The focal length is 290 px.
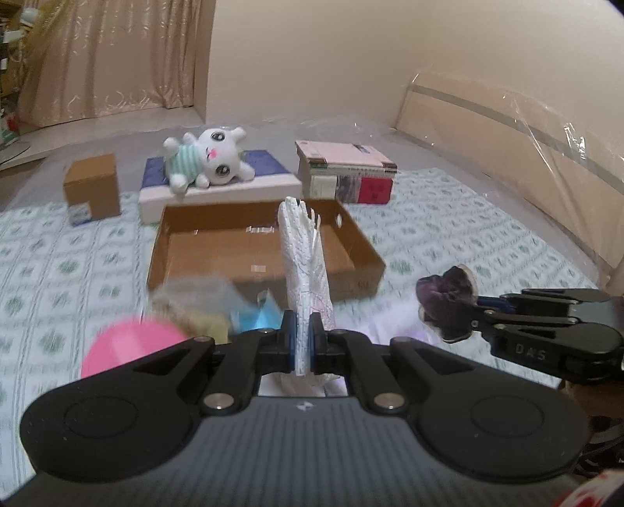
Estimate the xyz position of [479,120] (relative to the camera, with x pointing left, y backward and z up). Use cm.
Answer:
(-92.5, -122.4, 66.8)

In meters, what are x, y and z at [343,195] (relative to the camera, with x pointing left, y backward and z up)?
(-0.096, -0.709, 0.127)

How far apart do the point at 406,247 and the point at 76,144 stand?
52.88 inches

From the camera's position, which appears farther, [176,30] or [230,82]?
[176,30]

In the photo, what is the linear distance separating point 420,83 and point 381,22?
18.18 inches

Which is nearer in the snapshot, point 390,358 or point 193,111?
point 390,358

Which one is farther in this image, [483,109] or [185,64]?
[185,64]

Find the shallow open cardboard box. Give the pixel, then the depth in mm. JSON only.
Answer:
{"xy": [353, 234], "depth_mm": 515}

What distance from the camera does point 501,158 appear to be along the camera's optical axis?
1.16 meters

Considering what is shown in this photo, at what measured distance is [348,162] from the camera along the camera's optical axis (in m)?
0.68

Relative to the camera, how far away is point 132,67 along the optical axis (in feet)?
4.69

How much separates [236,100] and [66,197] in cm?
103.4

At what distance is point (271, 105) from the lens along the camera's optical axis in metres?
1.35

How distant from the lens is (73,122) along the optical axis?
1400 mm

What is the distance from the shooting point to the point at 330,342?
0.351ft

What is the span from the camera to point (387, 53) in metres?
1.42

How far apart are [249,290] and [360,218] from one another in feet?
1.22

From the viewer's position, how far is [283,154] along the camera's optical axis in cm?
95.8
